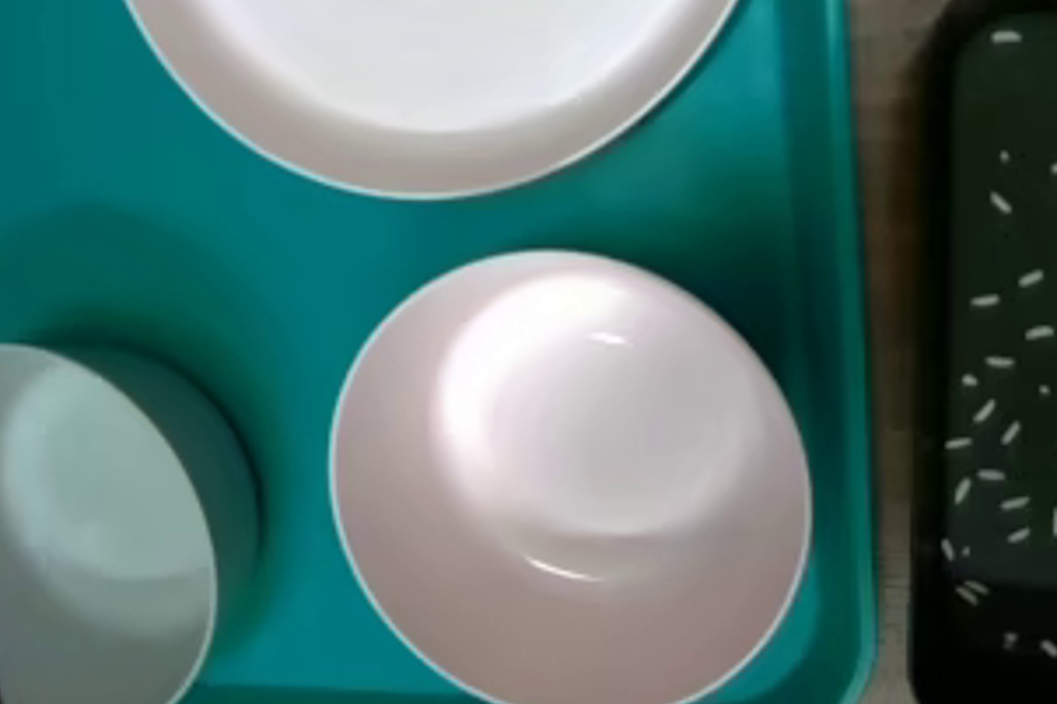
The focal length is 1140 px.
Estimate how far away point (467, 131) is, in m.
0.308
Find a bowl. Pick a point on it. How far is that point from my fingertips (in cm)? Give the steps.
Where the fingertips would meet: at (537, 693), depth ≈ 9.5 cm
Bowl: at (568, 457), depth ≈ 30.9 cm
Ahead = object depth - fingertip depth = 30.9 - 9.5 = 21.4 cm
Right of the fingertips ≈ 0.8 cm
Down from the fingertips ≈ 1.4 cm
Straight-line distance = √(ahead² + right² + down²) = √(21.4² + 0.8² + 1.4²) = 21.5 cm
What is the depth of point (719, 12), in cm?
27.3
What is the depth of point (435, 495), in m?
0.317
